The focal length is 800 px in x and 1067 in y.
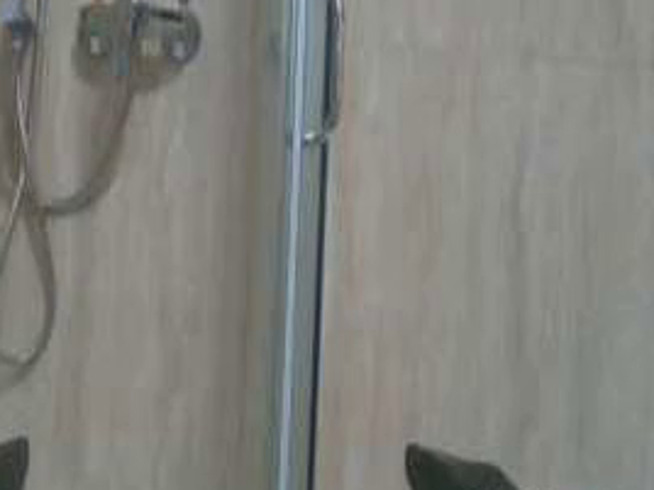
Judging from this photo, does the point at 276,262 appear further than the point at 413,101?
No

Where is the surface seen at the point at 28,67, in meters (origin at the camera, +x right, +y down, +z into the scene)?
(-0.514, -0.232, 1.305)

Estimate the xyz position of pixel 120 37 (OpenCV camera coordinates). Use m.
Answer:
(-0.344, -0.262, 1.292)

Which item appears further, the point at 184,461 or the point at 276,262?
the point at 184,461

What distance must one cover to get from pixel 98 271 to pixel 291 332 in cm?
49.5

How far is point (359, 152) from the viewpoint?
4.614ft

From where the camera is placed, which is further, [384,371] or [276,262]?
[384,371]

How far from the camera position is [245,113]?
1362 mm

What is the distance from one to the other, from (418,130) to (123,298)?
55.4 cm

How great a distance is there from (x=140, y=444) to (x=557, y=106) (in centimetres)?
84.0

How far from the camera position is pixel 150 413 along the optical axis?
1.33 m

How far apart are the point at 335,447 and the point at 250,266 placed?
0.27 meters

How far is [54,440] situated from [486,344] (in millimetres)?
744

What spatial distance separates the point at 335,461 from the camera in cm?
137.6

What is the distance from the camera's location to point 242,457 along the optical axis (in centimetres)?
128.4

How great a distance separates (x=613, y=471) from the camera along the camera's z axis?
145.4 cm

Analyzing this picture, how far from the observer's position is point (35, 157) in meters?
1.31

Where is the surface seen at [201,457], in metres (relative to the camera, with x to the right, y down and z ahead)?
(-0.213, 0.267, 1.342)

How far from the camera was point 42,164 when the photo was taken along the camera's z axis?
1.31 meters

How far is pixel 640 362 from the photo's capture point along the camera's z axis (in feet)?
4.82

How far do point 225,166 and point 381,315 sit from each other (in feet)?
1.07
